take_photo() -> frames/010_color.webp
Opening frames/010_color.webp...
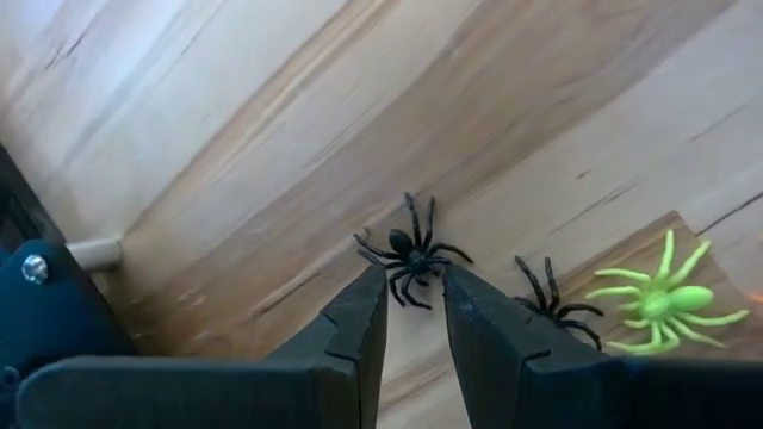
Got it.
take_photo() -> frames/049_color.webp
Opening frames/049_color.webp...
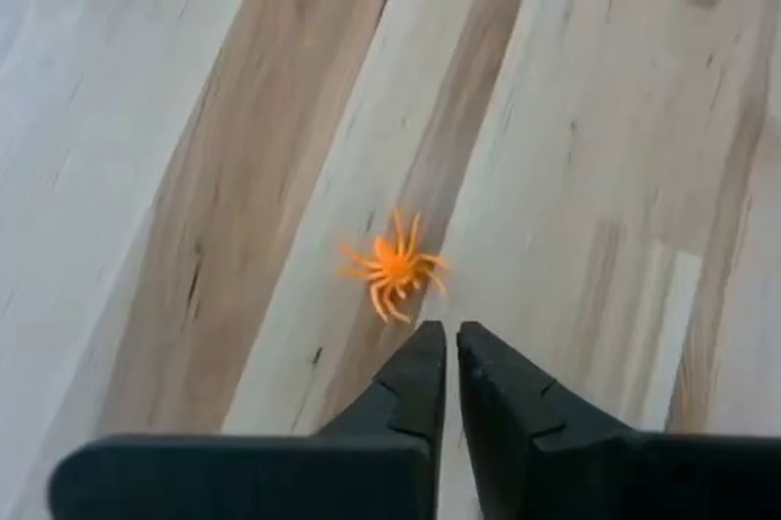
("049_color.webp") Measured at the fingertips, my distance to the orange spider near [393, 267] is 42 mm.
